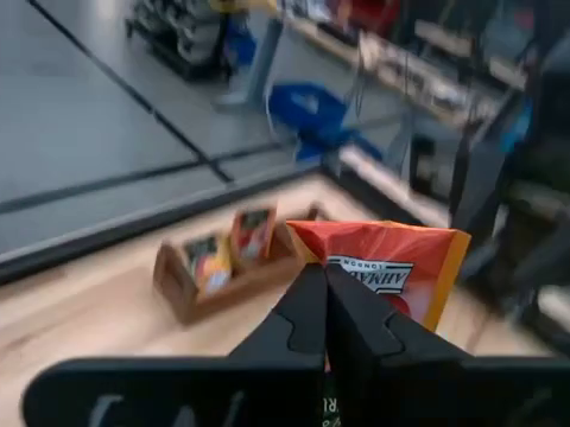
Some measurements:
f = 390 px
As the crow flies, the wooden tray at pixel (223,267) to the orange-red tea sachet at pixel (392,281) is 35.4 centimetres.
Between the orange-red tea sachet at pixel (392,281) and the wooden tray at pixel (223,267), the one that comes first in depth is the orange-red tea sachet.
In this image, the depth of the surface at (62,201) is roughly 162.6 centimetres.
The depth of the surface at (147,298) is 42.6 centimetres.
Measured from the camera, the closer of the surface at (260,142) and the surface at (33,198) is the surface at (33,198).
